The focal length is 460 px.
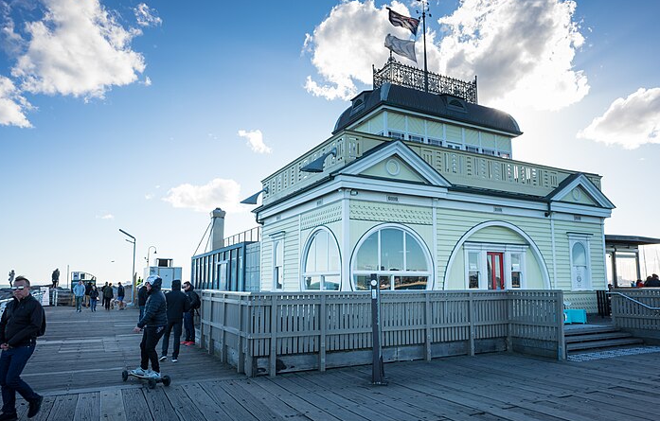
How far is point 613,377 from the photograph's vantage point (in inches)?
323

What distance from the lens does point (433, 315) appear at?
10.2 m

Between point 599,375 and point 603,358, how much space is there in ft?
7.38

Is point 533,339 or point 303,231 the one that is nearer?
point 533,339

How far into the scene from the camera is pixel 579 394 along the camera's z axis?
6.99 metres

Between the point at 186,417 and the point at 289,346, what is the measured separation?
2936 mm

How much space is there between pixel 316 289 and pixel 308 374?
5.99 meters

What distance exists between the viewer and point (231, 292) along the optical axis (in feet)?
31.2

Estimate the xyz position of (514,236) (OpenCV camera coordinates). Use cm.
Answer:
(655, 90, 1629)

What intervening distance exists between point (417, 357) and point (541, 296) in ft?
10.8

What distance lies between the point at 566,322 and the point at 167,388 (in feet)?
40.4

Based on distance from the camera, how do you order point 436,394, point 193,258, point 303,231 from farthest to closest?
point 193,258, point 303,231, point 436,394

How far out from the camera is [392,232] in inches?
535

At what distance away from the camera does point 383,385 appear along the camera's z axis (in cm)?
762

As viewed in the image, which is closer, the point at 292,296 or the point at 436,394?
the point at 436,394

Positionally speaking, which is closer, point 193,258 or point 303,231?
point 303,231

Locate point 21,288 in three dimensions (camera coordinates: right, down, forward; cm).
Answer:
(-409, 103, 625)

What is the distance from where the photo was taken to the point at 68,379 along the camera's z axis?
8.25m

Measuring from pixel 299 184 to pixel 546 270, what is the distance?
9363 mm

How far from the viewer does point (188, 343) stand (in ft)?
42.1

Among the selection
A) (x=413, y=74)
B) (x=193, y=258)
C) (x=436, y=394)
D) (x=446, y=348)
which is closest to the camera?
(x=436, y=394)

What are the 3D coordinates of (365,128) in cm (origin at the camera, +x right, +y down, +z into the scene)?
(147, -334, 1887)

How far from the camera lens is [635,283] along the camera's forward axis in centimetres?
2288
